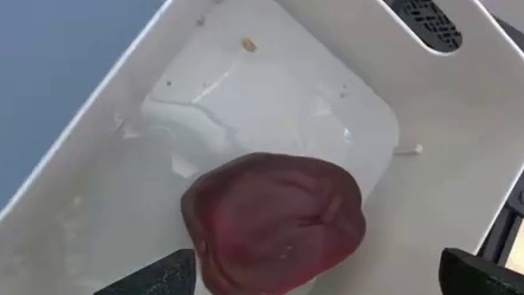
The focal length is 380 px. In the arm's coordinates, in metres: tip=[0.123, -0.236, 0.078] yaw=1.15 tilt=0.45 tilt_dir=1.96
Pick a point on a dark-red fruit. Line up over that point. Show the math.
Dark-red fruit: at (272, 225)
Where the gripper would land: (284, 248)
Gap right in the picture ≈ -0.003 m
Gap up in the picture ≈ 0.007 m
Picture right, in the arm's axes = (cos(yaw), sin(yaw)) = (cos(1.15), sin(1.15)) = (0.408, 0.913)
Picture up, in the arm's axes = (-sin(yaw), cos(yaw)) = (-0.913, 0.408)
Move = gap right × picture right + gap up × picture up = -0.003 × (0.408, 0.913) + 0.007 × (-0.913, 0.408) = (-0.008, 0.000) m
Goal = tip + move = (0.123, -0.236) + (-0.008, 0.000) = (0.115, -0.236) m
Length of the move = √((-0.008)² + 0.000²) = 0.008 m
Lined up before the move (within 0.02 m)? 0.008 < 0.02, so yes
